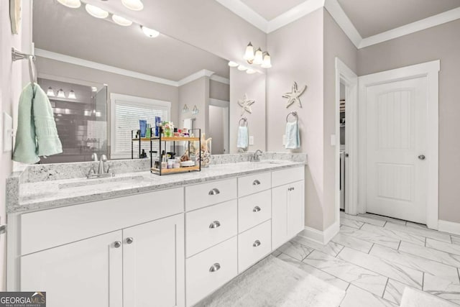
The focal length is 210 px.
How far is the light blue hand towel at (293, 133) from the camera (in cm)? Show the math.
Edges: (292, 121), (292, 149)
Real span ≈ 32.2 cm
Apparent span = 149 - 121 = 28 px
Distance from the camera = focal length * real span / apparent span = 210 * 32.2 / 28 = 241.5 cm
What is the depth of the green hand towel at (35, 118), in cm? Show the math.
Edges: (36, 82), (27, 164)
Real span ≈ 33.3 cm
Apparent span = sqrt((36 - 27)^2 + (164 - 82)^2) = 82 px
Distance from the camera = focal length * real span / apparent span = 210 * 33.3 / 82 = 85.3 cm
